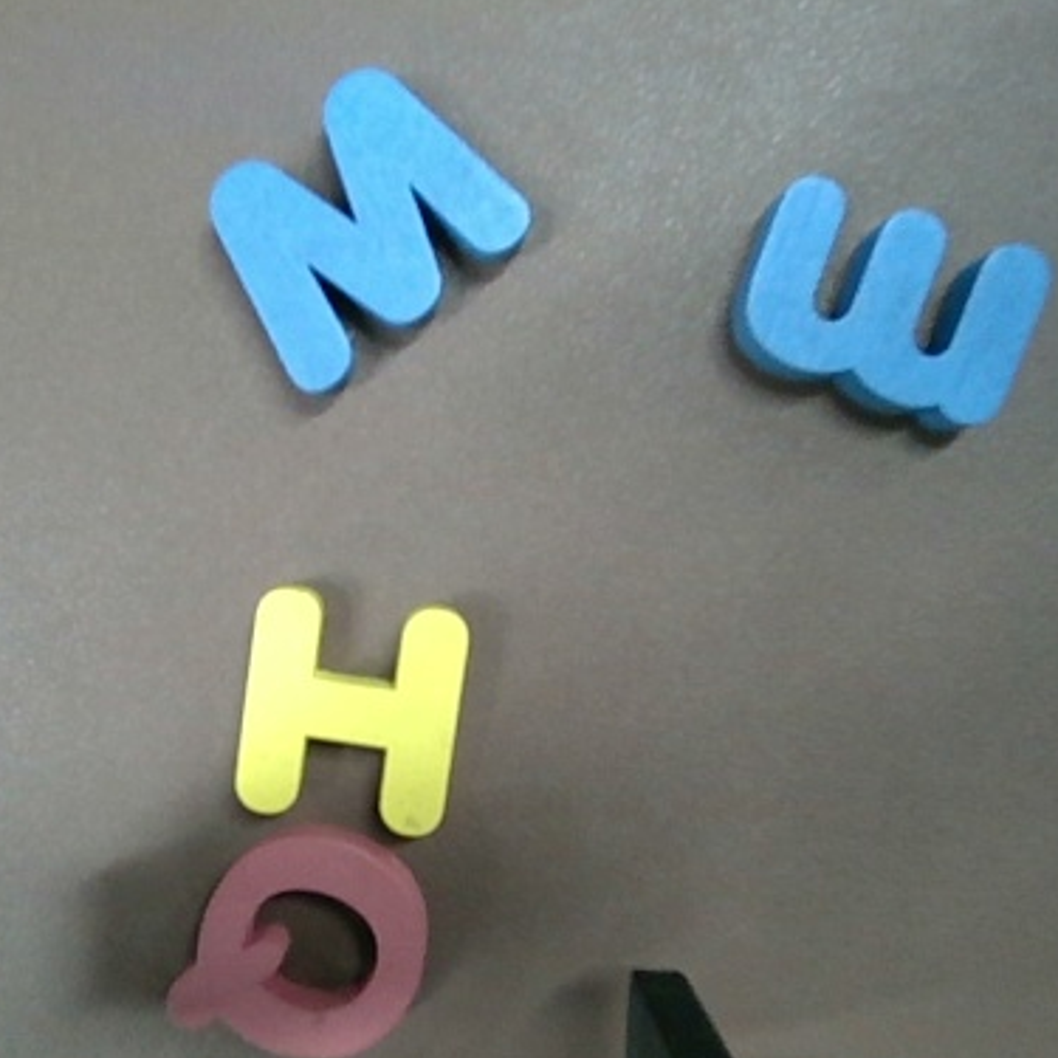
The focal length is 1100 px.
Q1. If this picture were rotated 90 degrees counterclockwise, which of the blue W-shaped letter located at (x=402, y=159) or the pink letter located at (x=232, y=986) would be further left?
A1. the blue W-shaped letter

Q2. Someone behind the camera is looking at the pink letter located at (x=232, y=986). Which way should they turn their head to see the blue W-shaped letter located at (x=402, y=159), right or left?
A2. right

Q3. Suppose a coordinate system puts the blue W-shaped letter located at (x=402, y=159) at a higher x than the pink letter located at (x=232, y=986). Toward which image side, right or left, does x increase?
A3. right

